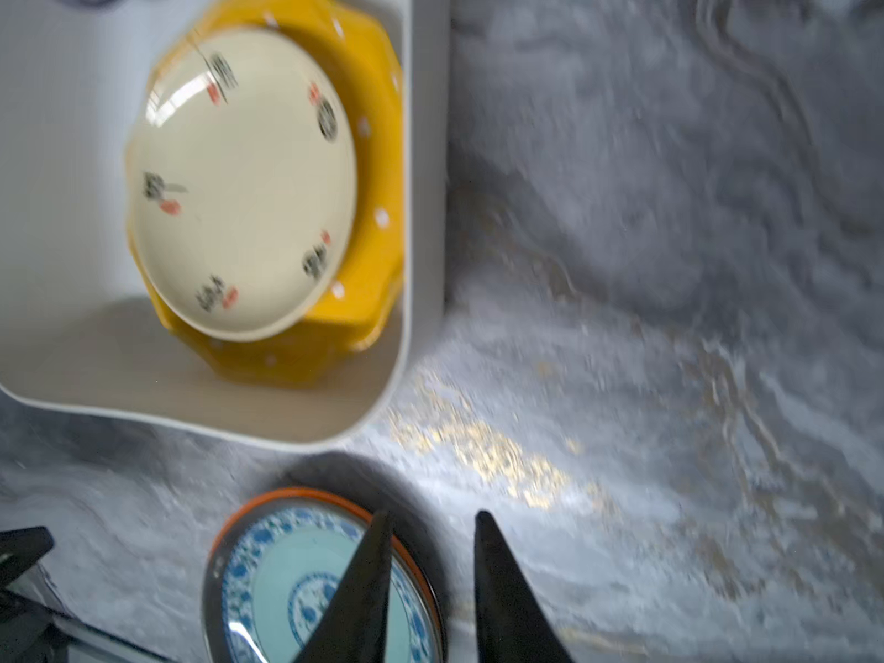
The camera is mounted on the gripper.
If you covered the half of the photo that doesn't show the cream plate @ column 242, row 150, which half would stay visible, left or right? Left
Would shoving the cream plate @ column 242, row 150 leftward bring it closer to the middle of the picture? No
